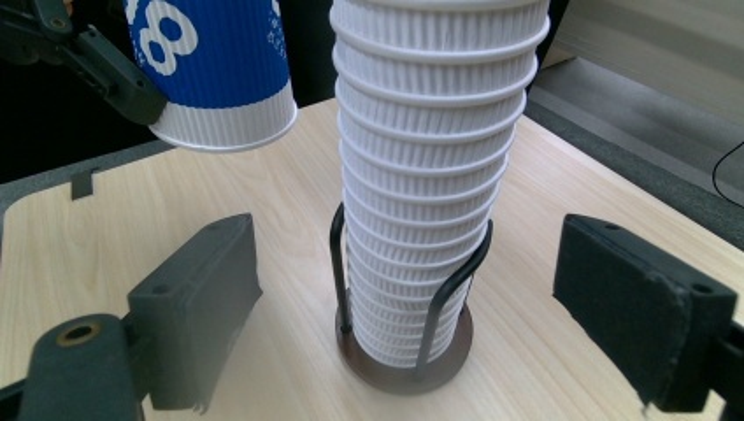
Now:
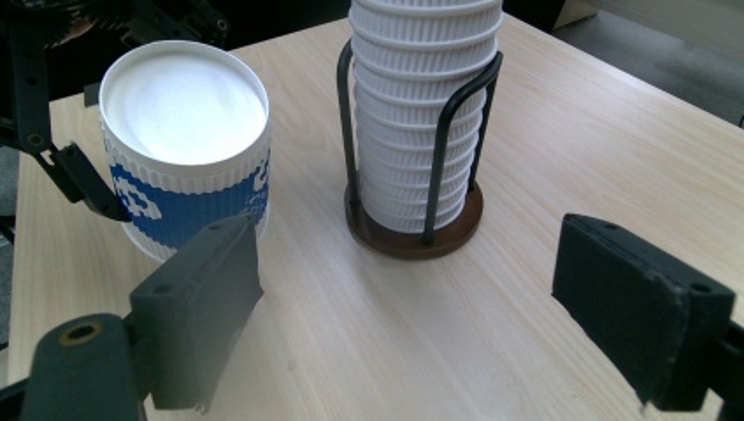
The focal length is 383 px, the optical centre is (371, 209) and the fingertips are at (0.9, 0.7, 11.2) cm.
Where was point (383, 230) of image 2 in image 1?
[373, 363]
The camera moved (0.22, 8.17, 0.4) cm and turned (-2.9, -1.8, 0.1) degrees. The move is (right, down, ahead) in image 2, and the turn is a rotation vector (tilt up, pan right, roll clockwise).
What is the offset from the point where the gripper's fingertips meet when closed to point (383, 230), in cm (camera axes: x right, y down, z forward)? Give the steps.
In image 1: (373, 363)
Lens distortion: small
Without the rotation = (373, 363) rotated by (2.9, 1.8, -0.1) degrees = (385, 341)
Parallax in y = 341 − 230 = 111 px
Pixels from centre = 341 − 209 = 132 px
Depth = (focal length × move down − pixels from centre × move ahead) ÷ parallax = (383 × 8.17 − 132 × 0.4) ÷ 111 = (3129.11 − 52.8) ÷ 111 = 3076.31 ÷ 111 = 27.7 cm
Right of the camera = (x − centre x) × depth ÷ focal length = (383 − 371) × 27.7 ÷ 383 = 0.9 cm
Down from the camera = (y − centre y) × depth ÷ focal length = (230 − 209) × 27.7 ÷ 383 = 1.5 cm
Offset = (right, down, depth) − fingertips = (0.9, 1.5, 27.7) − (0.9, 0.7, 11.2) = (0.0, 0.8, 16.5) cm
Would closing now pinch that exact spot? no
